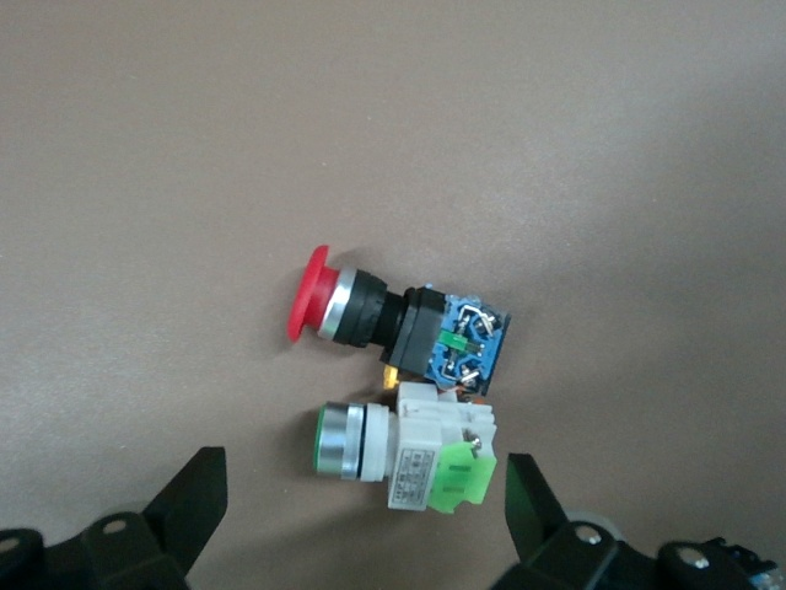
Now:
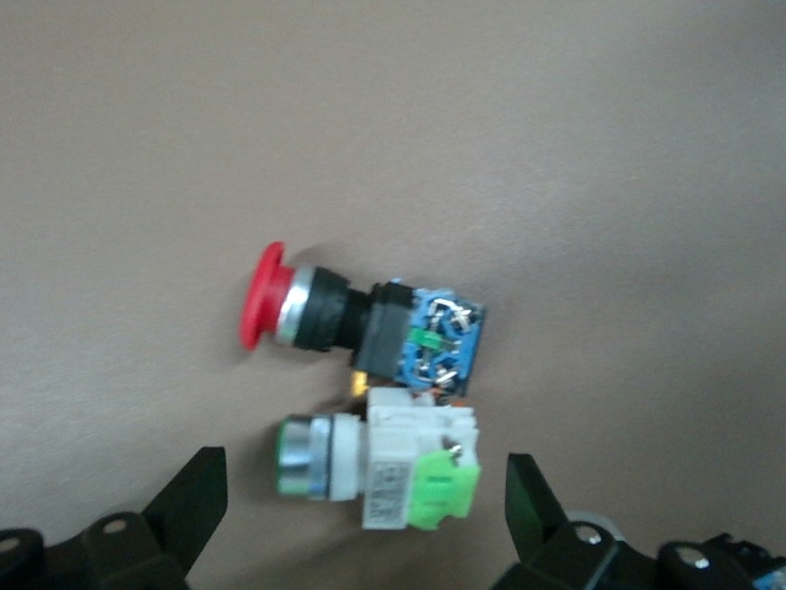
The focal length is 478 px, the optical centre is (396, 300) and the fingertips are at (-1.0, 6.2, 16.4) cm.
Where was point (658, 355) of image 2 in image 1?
[667, 368]
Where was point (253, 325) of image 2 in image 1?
[300, 321]
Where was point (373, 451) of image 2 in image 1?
[402, 439]
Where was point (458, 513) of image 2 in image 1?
[474, 499]
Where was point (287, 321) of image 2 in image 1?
[330, 318]
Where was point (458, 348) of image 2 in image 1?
[482, 351]
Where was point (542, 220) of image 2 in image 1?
[565, 236]
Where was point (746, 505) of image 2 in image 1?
[742, 511]
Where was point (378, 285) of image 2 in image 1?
[413, 290]
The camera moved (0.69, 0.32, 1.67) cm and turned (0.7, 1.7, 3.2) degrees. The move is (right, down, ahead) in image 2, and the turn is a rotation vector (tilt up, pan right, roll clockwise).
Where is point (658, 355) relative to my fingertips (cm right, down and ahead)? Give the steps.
Match in image 1: (667, 368)
Lens distortion: small
Corrected for the turn = (667, 368) rotated by (-0.7, -1.7, -3.2) degrees = (652, 358)
Disparity in x = 652 − 658 = -6 px, too small to triangulate
Depth by eye ≈ 19.6 cm
Right of the camera ≈ 10.9 cm
Down from the camera ≈ 2.3 cm
Offset = (right, down, depth) − fingertips = (10.9, 2.3, 19.6) − (-1.0, 6.2, 16.4) = (11.9, -3.9, 3.2) cm
Would the fingertips close on that exact spot? no
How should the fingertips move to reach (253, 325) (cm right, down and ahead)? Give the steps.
Match in image 1: (300, 321)
Lens distortion: small
Corrected for the turn = (300, 321) rotated by (-0.7, -1.7, -3.2) degrees = (287, 333)
Disparity in x = 287 − 253 = 34 px
Pixels from centre = 287 − 396 = -109 px
Depth = (focal length × move right − pixels from centre × move ahead) / disparity = (478 × 0.69 − (-109) × 1.67) / 34 = (329.82 − (-182.03)) / 34 = 511.85 / 34 = 15.1 cm
Right of the camera = (x − centre x) × depth / focal length = (253 − 396) × 15.1 / 478 = -4.5 cm
Down from the camera = (y − centre y) × depth / focal length = (325 − 300) × 15.1 / 478 = 0.8 cm
Offset = (right, down, depth) − fingertips = (-4.5, 0.8, 15.1) − (-1.0, 6.2, 16.4) = (-3.5, -5.4, -1.3) cm
Would the fingertips close on that exact spot? no
